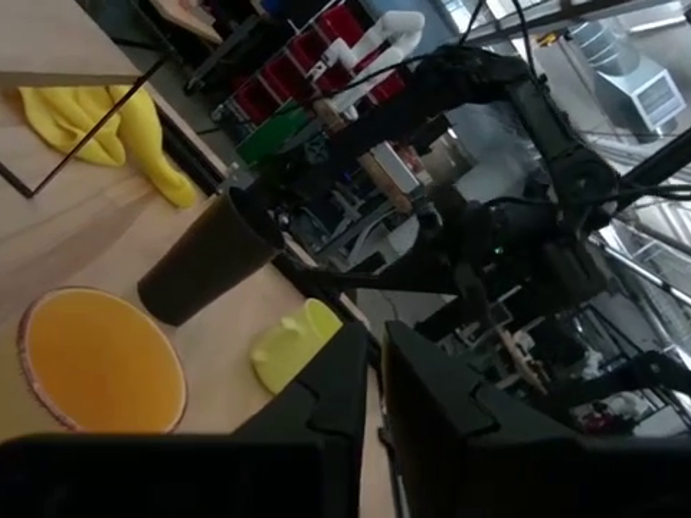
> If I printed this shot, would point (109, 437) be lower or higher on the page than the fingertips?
Lower
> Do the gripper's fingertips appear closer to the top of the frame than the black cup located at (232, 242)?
No
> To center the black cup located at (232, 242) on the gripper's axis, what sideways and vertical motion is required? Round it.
Left: 10 cm; down: 6 cm
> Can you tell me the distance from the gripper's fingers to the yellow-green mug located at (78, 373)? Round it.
Approximately 20 cm
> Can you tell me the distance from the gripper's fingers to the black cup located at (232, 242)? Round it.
Approximately 31 cm
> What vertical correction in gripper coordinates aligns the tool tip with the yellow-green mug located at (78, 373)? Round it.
Down: 8 cm
